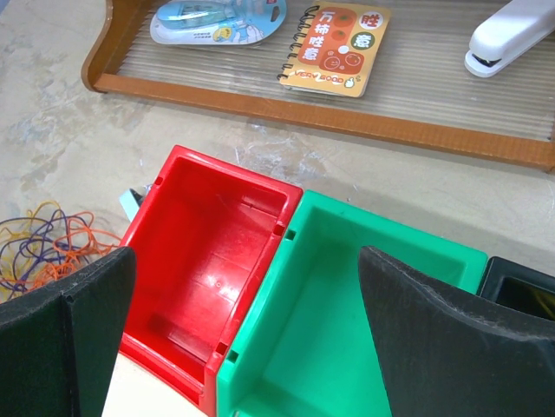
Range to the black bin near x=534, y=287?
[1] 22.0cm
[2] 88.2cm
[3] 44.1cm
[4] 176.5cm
[1]

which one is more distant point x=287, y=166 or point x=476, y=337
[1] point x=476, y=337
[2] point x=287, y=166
[2]

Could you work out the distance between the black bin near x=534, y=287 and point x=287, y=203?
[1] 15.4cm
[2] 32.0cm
[1]

